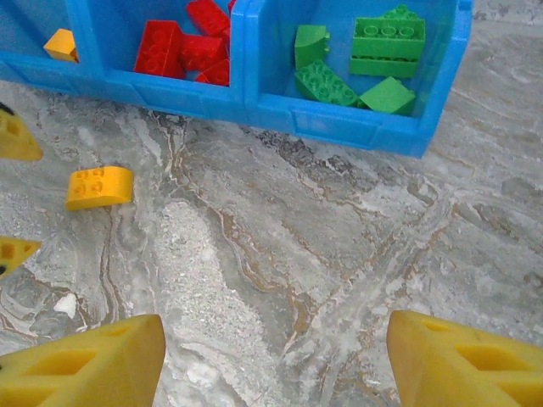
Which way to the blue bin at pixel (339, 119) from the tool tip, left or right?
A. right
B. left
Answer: A.
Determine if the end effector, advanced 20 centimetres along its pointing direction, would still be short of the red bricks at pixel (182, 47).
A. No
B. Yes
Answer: B.
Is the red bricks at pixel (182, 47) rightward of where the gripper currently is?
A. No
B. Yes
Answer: A.
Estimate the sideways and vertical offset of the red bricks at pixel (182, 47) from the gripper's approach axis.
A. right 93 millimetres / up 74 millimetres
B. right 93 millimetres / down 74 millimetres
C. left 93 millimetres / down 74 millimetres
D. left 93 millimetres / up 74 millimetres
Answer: D.
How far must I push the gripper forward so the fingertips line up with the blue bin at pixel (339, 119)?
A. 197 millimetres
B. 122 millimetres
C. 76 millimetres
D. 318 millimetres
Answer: A.
